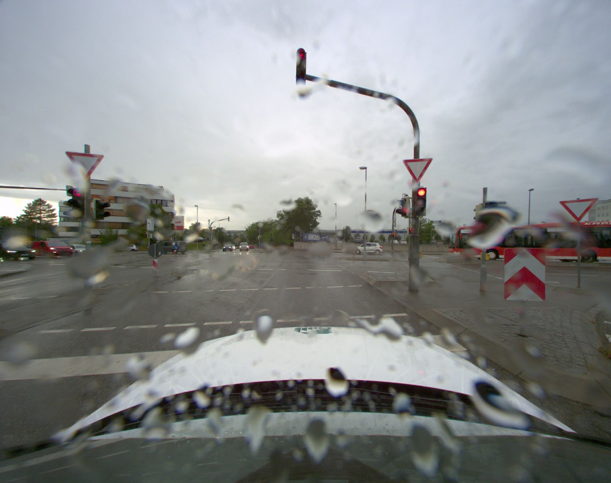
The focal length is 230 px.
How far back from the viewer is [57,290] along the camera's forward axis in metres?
7.66

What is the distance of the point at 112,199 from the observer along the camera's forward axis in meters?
56.6

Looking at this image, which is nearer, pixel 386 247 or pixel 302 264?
pixel 302 264

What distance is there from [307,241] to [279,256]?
82.1 ft

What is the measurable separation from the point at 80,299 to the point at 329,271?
8936mm

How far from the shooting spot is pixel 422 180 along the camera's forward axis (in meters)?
6.75

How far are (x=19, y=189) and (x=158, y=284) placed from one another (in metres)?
20.8

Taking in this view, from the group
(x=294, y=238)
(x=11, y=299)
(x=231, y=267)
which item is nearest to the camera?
(x=11, y=299)

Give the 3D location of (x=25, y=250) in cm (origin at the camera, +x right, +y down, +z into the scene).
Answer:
(-2737, 96, 2197)

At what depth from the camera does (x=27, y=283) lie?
31.2ft

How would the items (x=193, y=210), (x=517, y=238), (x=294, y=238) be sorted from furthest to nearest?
(x=294, y=238) > (x=193, y=210) > (x=517, y=238)

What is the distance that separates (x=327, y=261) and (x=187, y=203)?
103 feet

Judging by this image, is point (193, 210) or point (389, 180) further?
point (193, 210)

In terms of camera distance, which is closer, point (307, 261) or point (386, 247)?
point (307, 261)

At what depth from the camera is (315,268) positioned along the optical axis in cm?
1287

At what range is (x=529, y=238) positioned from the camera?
1933cm

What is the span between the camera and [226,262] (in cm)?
1766

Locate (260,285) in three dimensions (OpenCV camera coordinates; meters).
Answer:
(-1.71, 1.57, 7.98)

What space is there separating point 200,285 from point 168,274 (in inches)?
108

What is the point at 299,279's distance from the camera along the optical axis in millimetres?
9220

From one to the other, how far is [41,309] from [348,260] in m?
16.5

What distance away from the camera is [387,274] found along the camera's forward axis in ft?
31.3

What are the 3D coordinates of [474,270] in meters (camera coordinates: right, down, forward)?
(2.54, 0.46, 3.52)
